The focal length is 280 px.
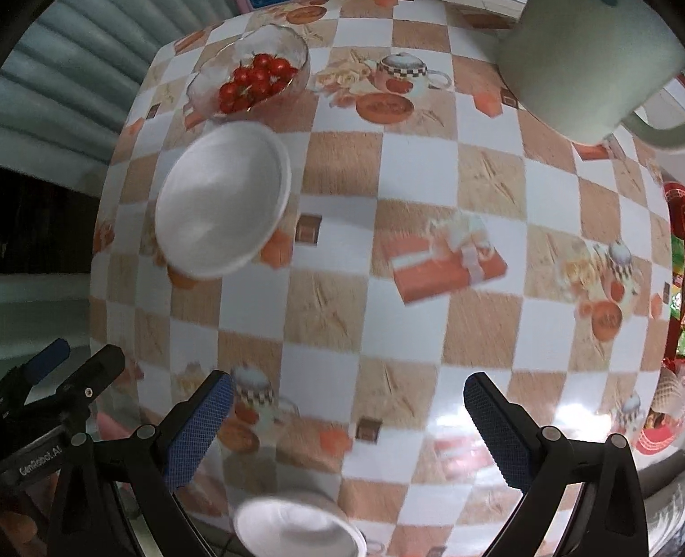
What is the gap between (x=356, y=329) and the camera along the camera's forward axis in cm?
19.6

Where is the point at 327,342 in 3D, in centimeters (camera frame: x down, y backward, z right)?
(4.7, -19.9, -1.1)

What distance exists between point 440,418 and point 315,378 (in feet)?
0.330

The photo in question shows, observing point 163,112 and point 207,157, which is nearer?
point 207,157

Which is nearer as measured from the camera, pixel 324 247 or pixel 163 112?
pixel 324 247

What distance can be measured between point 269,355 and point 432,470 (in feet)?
0.547

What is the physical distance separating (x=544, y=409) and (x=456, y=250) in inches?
6.14

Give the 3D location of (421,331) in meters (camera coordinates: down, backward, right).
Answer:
(0.037, -0.188, 0.056)

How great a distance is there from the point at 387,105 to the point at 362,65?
5.8 centimetres

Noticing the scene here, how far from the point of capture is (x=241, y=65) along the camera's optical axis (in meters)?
0.209

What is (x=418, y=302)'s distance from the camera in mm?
189

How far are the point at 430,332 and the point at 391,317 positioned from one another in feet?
0.100

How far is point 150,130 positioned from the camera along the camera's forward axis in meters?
0.244

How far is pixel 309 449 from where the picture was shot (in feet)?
0.647

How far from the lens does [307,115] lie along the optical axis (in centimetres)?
21.1

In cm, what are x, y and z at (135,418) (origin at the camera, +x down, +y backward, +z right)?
(16.5, -23.2, -25.3)

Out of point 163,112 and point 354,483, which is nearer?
point 354,483

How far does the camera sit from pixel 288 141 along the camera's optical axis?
21.1 cm

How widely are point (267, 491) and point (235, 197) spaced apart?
0.897 feet

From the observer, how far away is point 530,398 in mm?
169

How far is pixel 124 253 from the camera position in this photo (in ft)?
0.783
